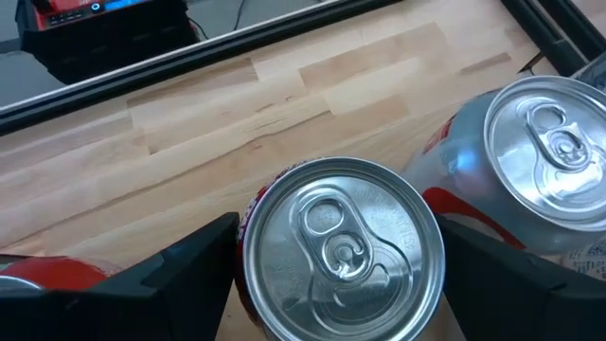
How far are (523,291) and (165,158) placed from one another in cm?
38.4

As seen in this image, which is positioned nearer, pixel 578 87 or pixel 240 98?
pixel 578 87

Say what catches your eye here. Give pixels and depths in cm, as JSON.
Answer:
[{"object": "silver diet cola can", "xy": [559, 152], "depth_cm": 9.7}, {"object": "red cola can", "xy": [341, 248], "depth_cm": 8.7}]

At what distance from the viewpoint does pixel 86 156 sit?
1.231 feet

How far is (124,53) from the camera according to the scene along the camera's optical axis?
1.216 meters

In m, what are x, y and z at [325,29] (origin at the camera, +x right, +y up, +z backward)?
(0.029, 0.209, -0.443)

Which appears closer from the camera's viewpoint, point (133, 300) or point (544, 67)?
point (133, 300)

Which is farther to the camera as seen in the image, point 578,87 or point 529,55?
point 529,55

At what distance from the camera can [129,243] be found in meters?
0.345

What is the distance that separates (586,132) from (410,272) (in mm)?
77

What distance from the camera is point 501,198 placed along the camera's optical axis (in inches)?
3.80

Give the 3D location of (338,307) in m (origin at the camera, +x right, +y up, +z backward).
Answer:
(0.009, -0.037, -0.084)

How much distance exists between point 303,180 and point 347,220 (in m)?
0.018

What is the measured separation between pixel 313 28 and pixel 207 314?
1.458 ft

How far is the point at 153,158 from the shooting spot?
1.234 feet

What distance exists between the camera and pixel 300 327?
81 millimetres

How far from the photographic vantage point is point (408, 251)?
88mm

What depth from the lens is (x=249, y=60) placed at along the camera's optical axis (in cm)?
42.4
